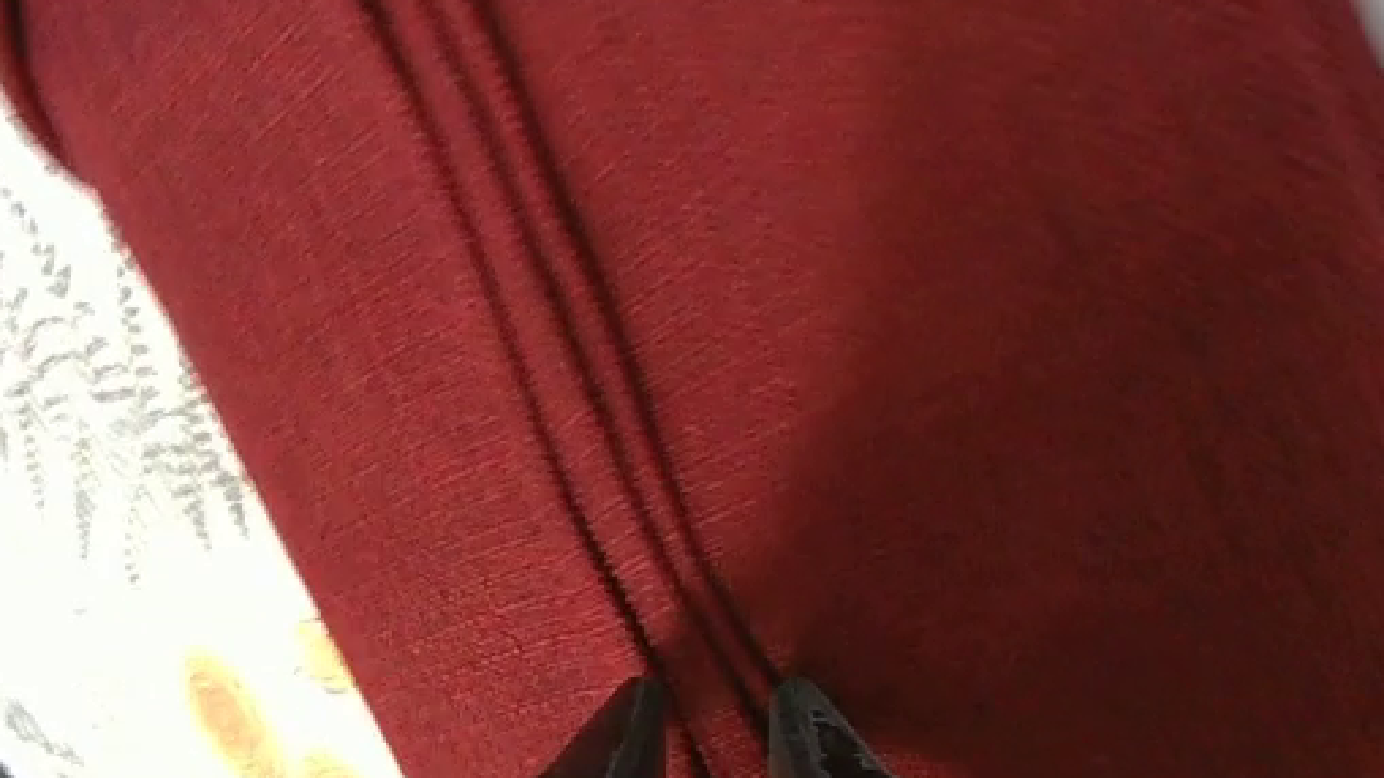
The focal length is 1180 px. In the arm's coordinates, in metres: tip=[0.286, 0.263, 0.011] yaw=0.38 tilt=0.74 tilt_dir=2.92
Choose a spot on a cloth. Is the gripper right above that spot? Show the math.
Cloth: at (819, 295)
Going straight down, the gripper lands at: (717, 704)
Error right in the picture ≈ 0.013 m
Error up in the picture ≈ 0.054 m
Picture right, in the arm's axes = (cos(yaw), sin(yaw)) = (cos(0.38), sin(0.38)) = (0.929, 0.371)
Picture up, in the arm's axes = (-sin(yaw), cos(yaw)) = (-0.371, 0.929)
Move = error right · picture right + error up · picture up = 0.013 · (0.929, 0.371) + 0.054 · (-0.371, 0.929) = (-0.008, 0.055) m
Goal = tip + move = (0.286, 0.263) + (-0.008, 0.055) = (0.278, 0.318) m
Length of the move = √((-0.008)² + 0.055²) = 0.056 m
Lined up (within 0.02 m)? 0.056 ≥ 0.02, so no
